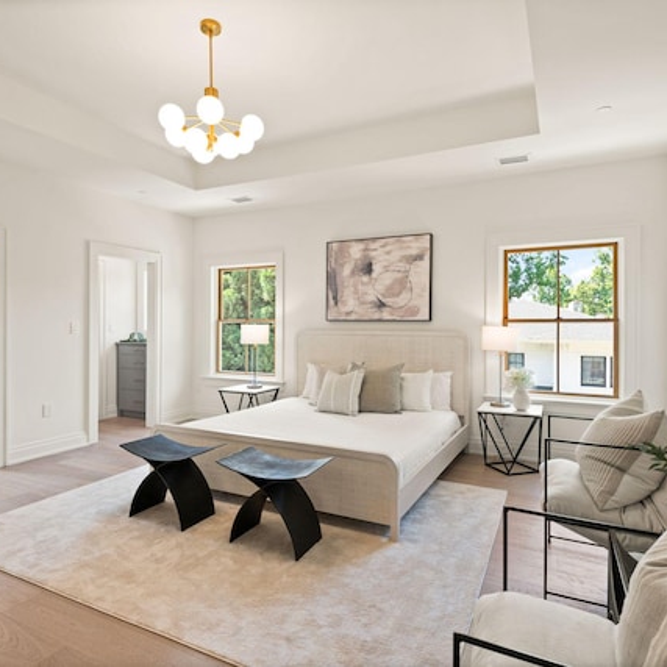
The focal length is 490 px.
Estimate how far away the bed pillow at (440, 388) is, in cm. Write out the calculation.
Endpoints: (442, 371), (441, 410)
Actual span ≈ 37.4 cm
Apparent span = √((442 − 441)² + (410 − 371)²) = 39 px
Distance = focal length × actual span / apparent span = 490 × 37.4 / 39 = 469.9 cm
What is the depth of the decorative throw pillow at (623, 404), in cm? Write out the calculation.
Endpoints: (596, 418), (643, 393)
Actual span ≈ 27.7 cm
Apparent span = √((643 − 596)² + (418 − 393)²) = 53 px
Distance = focal length × actual span / apparent span = 490 × 27.7 / 53 = 256.1 cm
